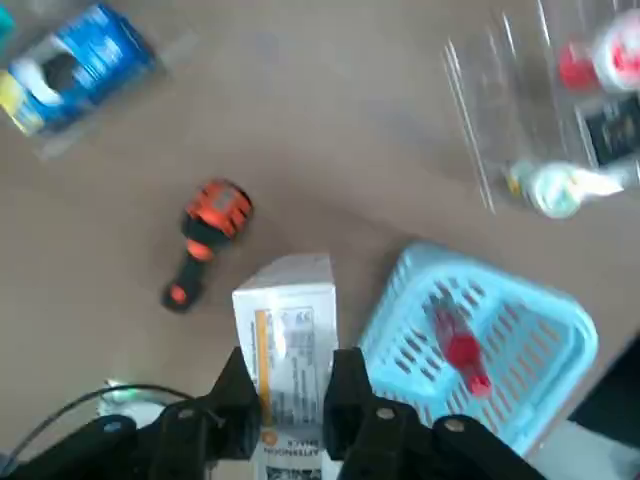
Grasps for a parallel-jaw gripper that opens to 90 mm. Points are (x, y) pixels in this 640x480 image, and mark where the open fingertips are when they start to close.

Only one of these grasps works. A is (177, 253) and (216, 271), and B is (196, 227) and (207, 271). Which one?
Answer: A

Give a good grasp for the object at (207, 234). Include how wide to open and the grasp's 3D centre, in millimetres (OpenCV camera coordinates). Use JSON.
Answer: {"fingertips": [[183, 245], [218, 259]], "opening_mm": 54, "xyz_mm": [-174, 12, 553]}

